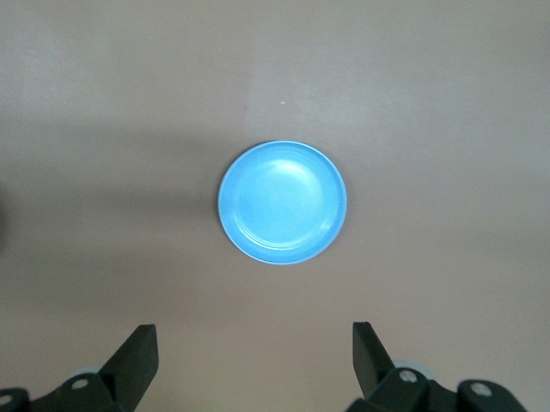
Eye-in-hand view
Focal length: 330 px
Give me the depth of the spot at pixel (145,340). 13.5 cm
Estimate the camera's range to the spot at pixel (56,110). 49.1 cm
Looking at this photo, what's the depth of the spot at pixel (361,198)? 54.6 cm
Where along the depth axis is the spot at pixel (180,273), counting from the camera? 56.3 cm
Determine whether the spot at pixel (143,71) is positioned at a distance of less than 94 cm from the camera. yes
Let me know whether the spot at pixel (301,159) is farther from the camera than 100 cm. no
